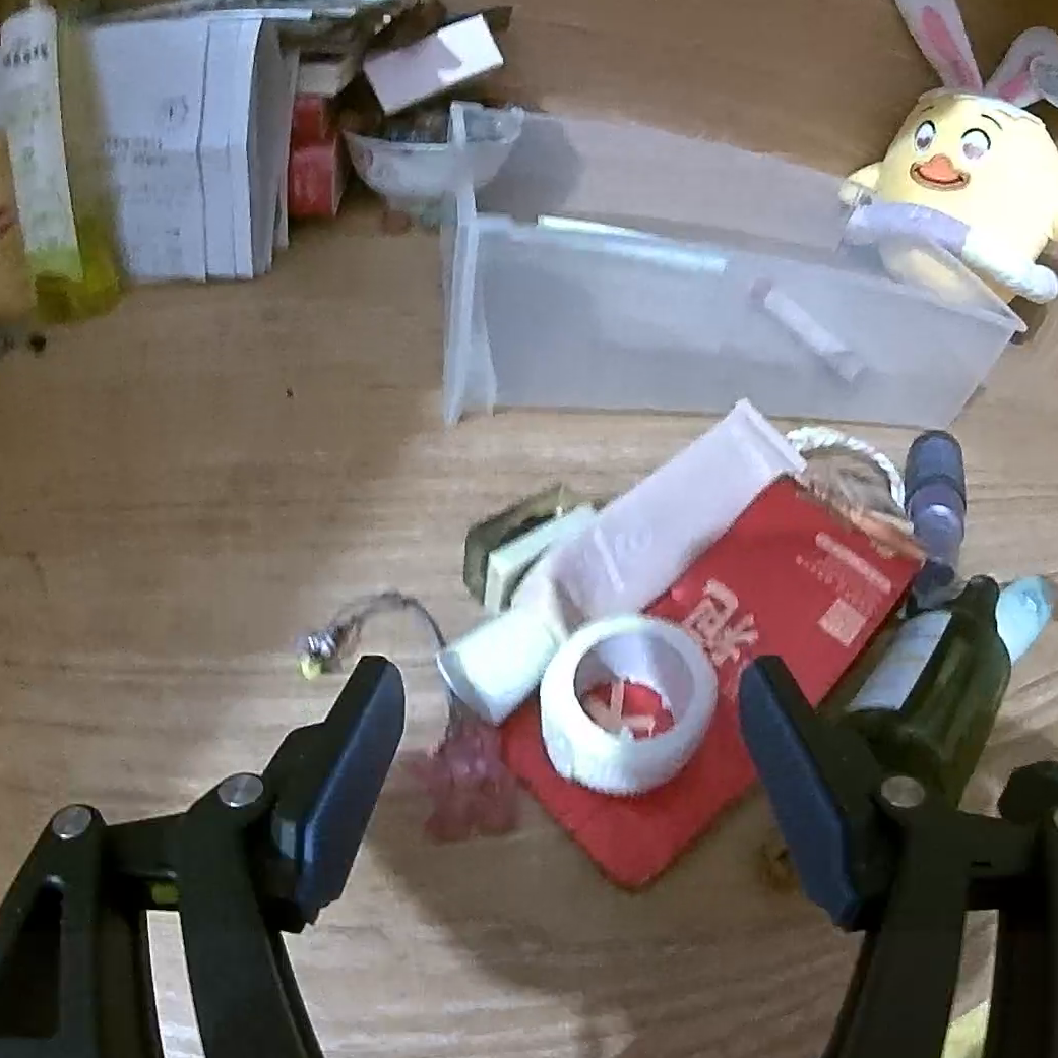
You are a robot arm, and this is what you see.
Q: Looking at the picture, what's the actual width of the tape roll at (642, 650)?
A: 0.037m.
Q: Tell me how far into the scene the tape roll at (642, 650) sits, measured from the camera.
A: 0.145m.
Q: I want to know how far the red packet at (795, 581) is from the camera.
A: 0.168m.
